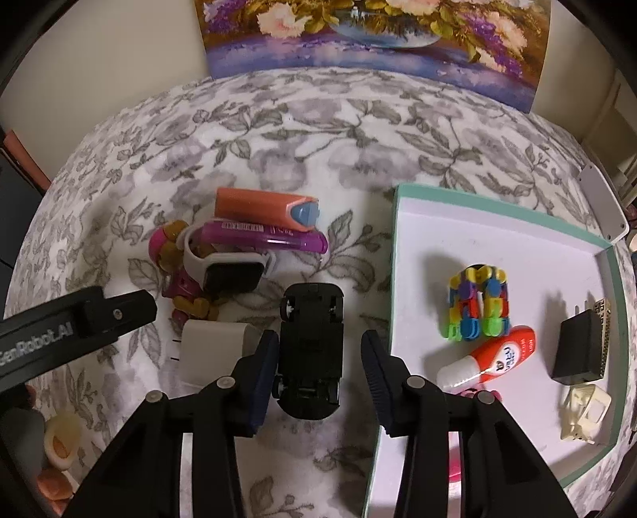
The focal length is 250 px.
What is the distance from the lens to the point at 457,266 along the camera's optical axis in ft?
0.50

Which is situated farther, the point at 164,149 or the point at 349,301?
the point at 164,149

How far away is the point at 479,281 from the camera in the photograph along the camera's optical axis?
0.12 meters

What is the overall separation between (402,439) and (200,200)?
0.786 feet

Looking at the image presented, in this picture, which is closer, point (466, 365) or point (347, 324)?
point (466, 365)

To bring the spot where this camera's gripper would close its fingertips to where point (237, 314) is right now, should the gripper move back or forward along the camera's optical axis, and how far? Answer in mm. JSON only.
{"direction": "forward", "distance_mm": 26}

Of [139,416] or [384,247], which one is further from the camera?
[384,247]

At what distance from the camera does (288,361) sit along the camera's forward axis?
0.12 meters

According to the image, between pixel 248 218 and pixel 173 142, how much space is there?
216 mm

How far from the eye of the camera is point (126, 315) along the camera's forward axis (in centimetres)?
8.7

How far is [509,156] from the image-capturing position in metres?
0.19

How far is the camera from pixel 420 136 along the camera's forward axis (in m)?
0.20

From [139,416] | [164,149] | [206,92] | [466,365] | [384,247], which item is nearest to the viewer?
[139,416]

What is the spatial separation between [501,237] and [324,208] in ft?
0.49

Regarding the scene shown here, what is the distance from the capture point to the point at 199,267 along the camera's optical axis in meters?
0.13

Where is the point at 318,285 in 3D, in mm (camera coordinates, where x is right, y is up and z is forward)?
(1, -6, 133)

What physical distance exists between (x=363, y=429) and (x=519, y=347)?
0.11m

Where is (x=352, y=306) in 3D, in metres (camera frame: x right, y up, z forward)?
(0.022, -0.020, 0.151)

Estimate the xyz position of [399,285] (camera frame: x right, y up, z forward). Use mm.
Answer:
(53, -8, 151)

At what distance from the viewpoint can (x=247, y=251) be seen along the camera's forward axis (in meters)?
0.14

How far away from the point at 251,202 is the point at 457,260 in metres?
0.15

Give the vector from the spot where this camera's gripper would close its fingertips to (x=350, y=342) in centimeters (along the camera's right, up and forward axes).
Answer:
(1.9, -0.5, 1.4)

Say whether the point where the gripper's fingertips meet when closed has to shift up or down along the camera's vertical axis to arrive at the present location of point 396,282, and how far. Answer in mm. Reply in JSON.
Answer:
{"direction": "up", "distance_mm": 31}

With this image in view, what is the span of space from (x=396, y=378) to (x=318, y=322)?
53 mm

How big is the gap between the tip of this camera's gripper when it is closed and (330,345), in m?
0.01

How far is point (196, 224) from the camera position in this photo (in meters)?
0.14

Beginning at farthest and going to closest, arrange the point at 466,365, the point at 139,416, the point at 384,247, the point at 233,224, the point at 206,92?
the point at 206,92
the point at 384,247
the point at 233,224
the point at 466,365
the point at 139,416
